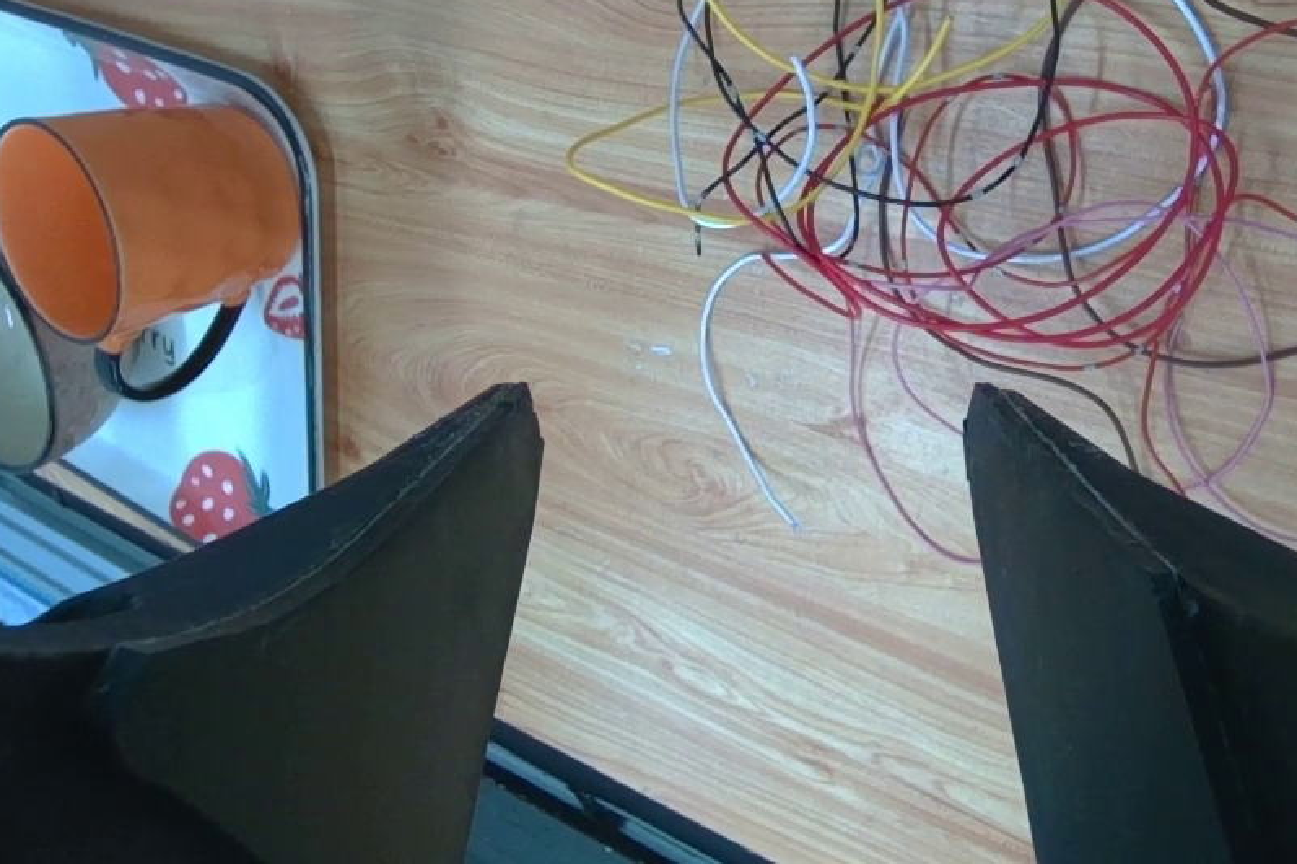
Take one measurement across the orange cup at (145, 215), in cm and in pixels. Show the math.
Real size ~ 8.4 cm
Edges: (135, 109), (156, 322)
Size in the image = sqrt((156 - 135)**2 + (322 - 109)**2) = 214 px
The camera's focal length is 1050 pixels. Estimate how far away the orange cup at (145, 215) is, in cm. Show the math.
Depth = focal length * real size / size in the image = 1050 * 8.4 / 214 = 41.2 cm
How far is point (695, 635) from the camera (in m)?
0.41
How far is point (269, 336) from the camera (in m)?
0.49
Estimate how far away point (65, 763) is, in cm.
5.3
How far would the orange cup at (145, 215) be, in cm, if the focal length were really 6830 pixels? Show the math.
Depth = focal length * real size / size in the image = 6830 * 8.4 / 214 = 268.1 cm
